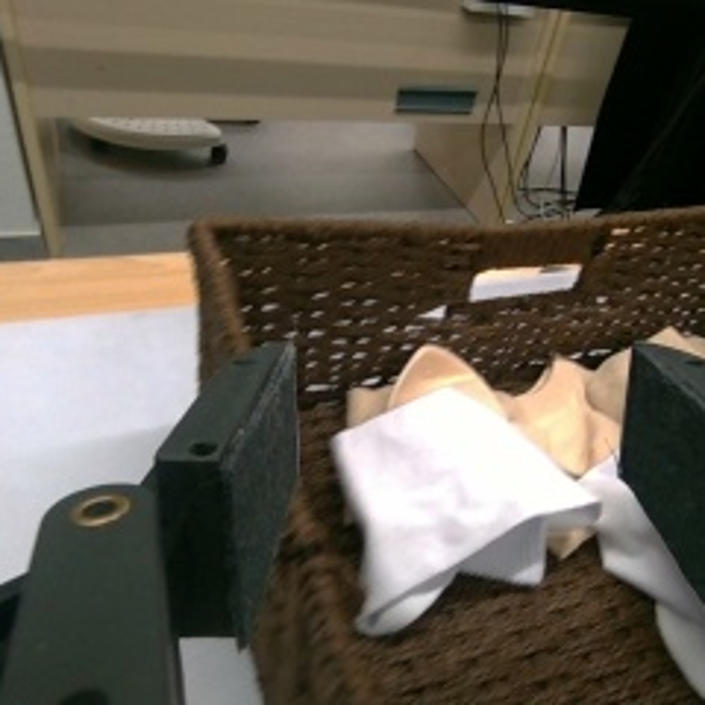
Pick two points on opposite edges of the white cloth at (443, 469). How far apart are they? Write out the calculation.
Physical span ≈ 8.5 cm
Edge pixels: (419, 399), (480, 574)
Span in the image = √((480 − 419)² + (574 − 399)²) = 185 px
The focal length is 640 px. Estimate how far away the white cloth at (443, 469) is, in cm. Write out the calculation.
Distance from the camera = focal length × physical span ÷ span in the image = 640 × 8.5 ÷ 185 = 29.4 cm
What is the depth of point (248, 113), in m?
1.446
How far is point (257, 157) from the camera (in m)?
2.043
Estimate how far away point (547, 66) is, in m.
1.631
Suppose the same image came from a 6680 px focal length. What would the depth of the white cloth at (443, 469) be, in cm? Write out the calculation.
Distance from the camera = focal length × physical span ÷ span in the image = 6680 × 8.5 ÷ 185 = 306.9 cm
